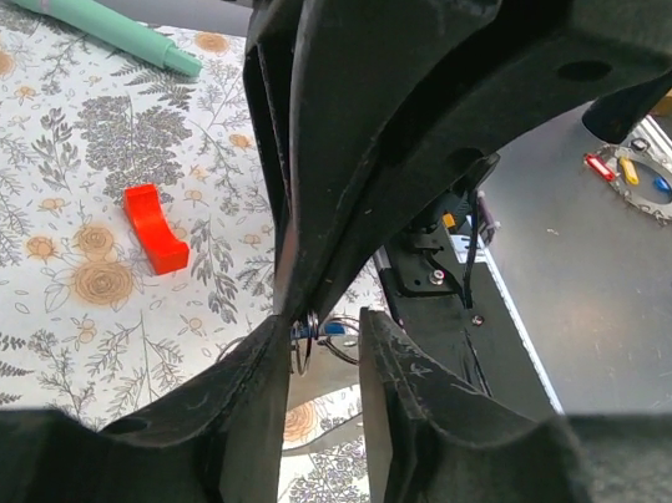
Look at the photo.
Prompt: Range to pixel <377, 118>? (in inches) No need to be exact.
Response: Approximately 4 inches

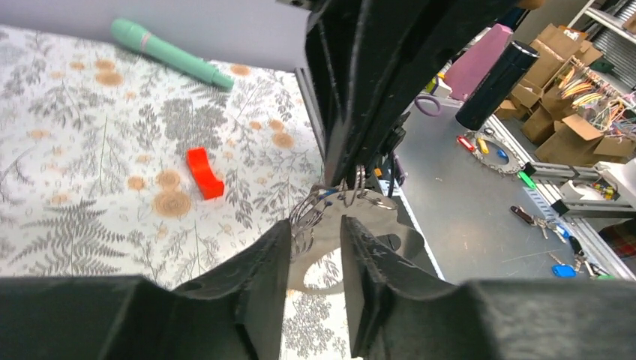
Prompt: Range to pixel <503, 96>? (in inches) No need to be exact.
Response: Approximately 29 inches

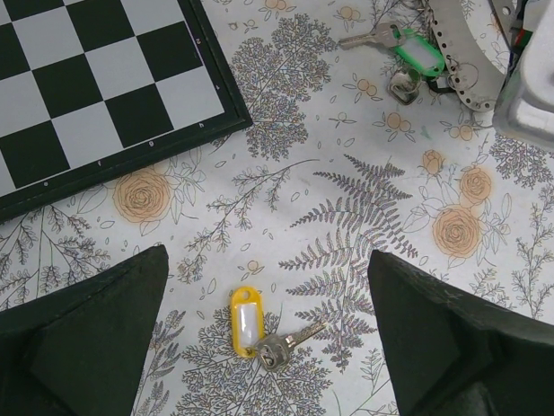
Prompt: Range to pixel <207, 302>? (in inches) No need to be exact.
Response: Approximately 11 inches

